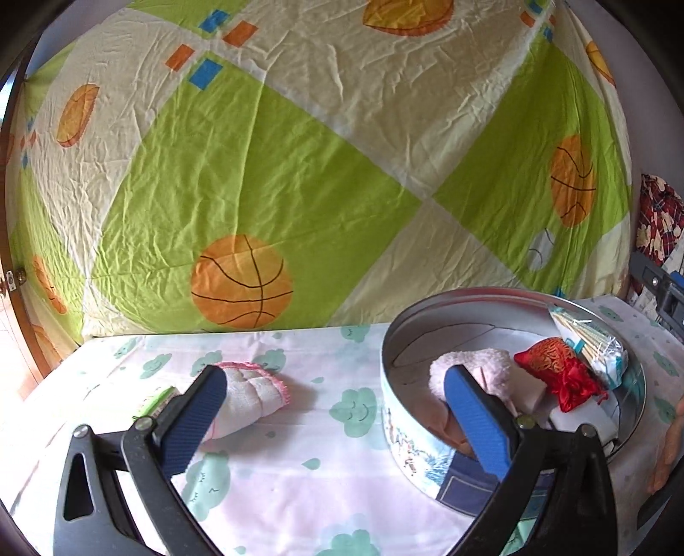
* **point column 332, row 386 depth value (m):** 0.27
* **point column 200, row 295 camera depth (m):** 0.33
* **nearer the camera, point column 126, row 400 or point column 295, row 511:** point column 295, row 511
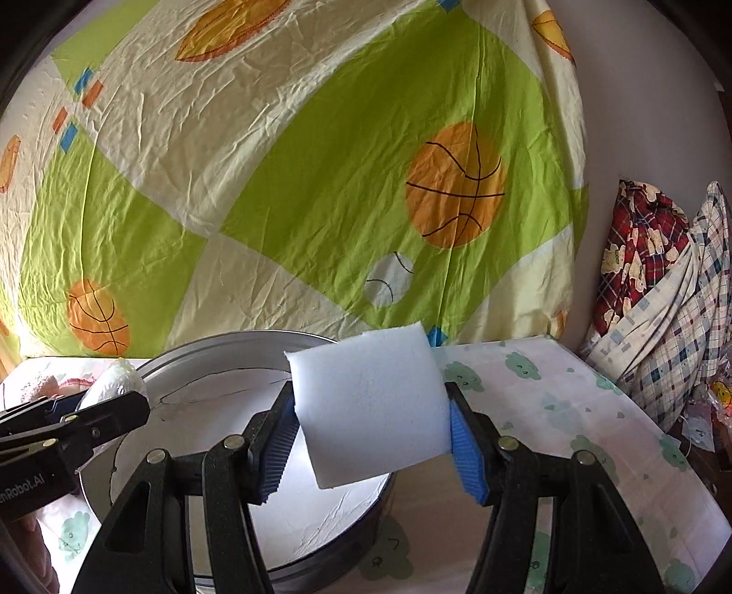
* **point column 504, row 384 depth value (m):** 0.30
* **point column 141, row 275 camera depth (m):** 0.28
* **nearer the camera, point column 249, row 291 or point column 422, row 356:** point column 422, row 356
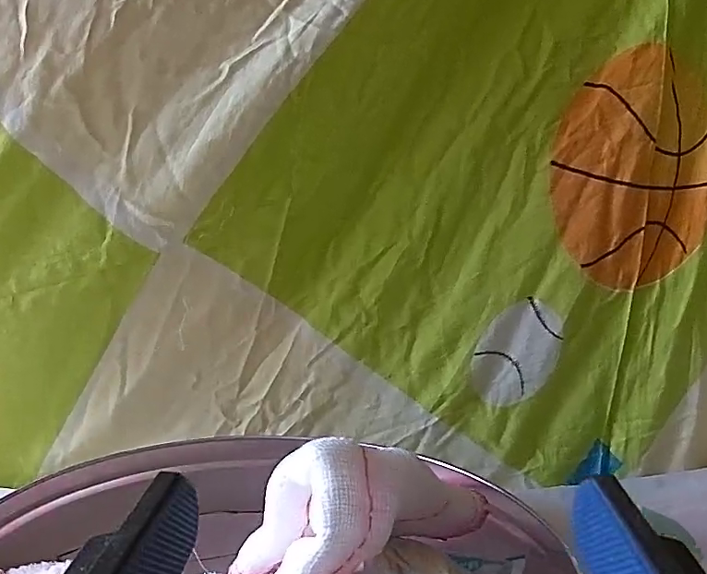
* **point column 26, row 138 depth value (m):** 0.29
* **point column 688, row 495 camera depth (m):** 0.32
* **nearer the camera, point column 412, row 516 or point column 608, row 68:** point column 412, row 516
